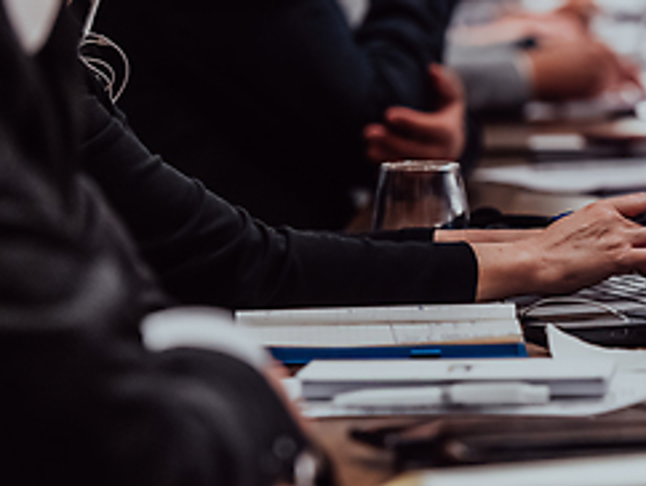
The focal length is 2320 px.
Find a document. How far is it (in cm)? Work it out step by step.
Pixel: (388, 332)
Edge pixels: (241, 327), (521, 332)
Span in the image = sqrt((521 - 241)^2 + (332 - 327)^2) = 280 px
True span: about 18.8 cm
Depth = focal length * true span / span in the image = 2320 * 18.8 / 280 = 155.8 cm
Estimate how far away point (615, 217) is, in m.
1.80
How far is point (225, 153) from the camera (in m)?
2.31
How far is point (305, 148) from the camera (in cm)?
240.8
